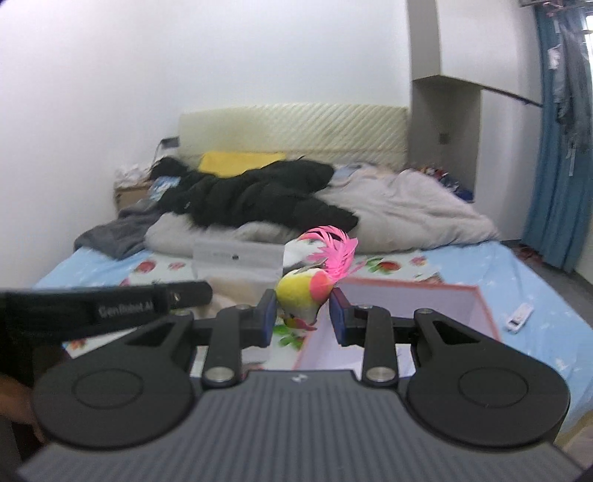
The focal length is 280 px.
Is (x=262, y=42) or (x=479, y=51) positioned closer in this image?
(x=479, y=51)

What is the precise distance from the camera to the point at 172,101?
1.960 metres

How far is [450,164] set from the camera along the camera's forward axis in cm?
204.3

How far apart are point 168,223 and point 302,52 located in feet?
5.596

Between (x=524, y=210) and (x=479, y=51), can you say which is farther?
(x=524, y=210)

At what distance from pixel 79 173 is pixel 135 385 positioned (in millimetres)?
2014

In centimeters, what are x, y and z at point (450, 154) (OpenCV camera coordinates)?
(125.7, -62.5, 202.0)

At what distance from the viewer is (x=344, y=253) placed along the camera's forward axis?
17.7 cm

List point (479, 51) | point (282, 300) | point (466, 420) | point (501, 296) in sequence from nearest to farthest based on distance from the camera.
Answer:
point (466, 420) → point (282, 300) → point (501, 296) → point (479, 51)

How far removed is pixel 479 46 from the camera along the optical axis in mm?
1302

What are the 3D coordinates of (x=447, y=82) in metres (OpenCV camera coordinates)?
(1.055, -1.063, 1.588)

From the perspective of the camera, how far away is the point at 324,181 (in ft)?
3.755

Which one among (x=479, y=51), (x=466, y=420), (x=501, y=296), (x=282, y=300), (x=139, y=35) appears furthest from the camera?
(x=139, y=35)

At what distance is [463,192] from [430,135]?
567 mm

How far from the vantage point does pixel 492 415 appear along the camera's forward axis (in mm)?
35

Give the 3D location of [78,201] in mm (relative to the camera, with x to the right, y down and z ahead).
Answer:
(-1500, -182, 1394)

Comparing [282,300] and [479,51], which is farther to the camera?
[479,51]

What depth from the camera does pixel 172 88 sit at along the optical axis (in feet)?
6.297

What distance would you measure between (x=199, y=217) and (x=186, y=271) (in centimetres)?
23.2

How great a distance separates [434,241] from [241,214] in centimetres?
66.6

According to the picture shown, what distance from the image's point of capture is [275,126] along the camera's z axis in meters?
1.999

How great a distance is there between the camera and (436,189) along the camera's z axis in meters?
1.253

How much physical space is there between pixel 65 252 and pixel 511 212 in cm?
333.4
